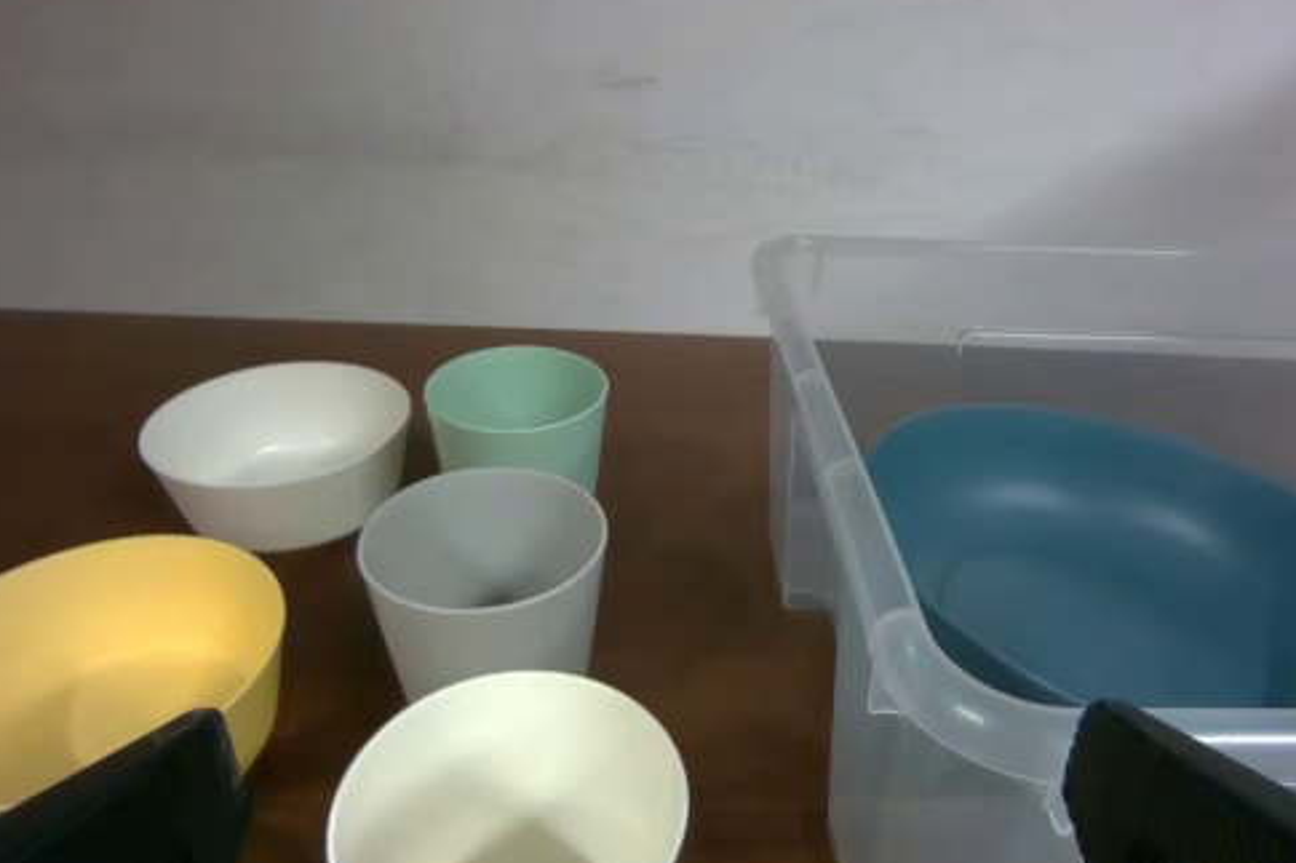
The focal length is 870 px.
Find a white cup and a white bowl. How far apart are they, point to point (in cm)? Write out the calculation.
White cup: at (482, 541), depth: about 31.2 cm
White bowl: at (273, 444), depth: about 45.1 cm
Difference across the image: about 14.3 cm
Depth difference = 45.1 - 31.2 = 13.9 cm
Total distance = sqrt(difference across the image^2 + depth difference^2) = sqrt(14.3^2 + 13.9^2) = 19.9 cm
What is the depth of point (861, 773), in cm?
23.3
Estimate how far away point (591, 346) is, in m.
0.616
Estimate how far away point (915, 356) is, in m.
0.401
